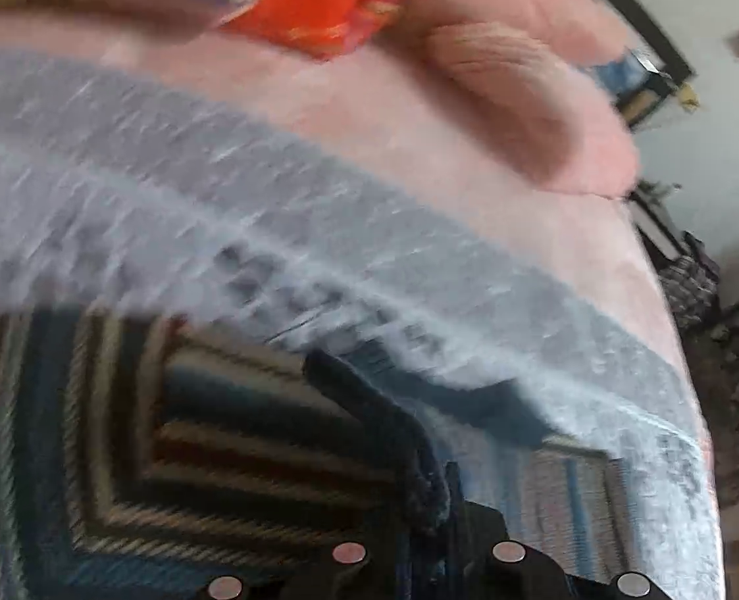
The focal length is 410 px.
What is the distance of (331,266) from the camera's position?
1.081ft

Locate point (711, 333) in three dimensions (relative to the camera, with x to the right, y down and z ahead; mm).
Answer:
(2034, 109, 1773)

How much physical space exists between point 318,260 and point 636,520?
0.45 meters

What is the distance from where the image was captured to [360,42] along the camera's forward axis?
61.2 cm

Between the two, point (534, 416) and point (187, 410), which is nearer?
point (187, 410)

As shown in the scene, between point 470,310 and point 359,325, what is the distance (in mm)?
132

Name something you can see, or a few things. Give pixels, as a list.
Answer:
- sweater [387, 423]

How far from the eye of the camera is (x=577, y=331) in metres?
0.47

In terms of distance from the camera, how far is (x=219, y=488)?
0.19 metres

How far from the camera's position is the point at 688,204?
61.51 inches

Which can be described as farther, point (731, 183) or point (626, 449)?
point (731, 183)

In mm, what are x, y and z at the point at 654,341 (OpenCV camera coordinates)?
(555, 62, 644)

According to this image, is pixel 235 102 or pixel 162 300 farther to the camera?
pixel 235 102

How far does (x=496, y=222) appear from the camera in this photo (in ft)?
1.69

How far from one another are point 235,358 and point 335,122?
13.59 inches

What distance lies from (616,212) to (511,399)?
88.2 cm

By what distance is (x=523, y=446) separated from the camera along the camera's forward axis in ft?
1.04

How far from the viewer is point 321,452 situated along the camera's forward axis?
230mm
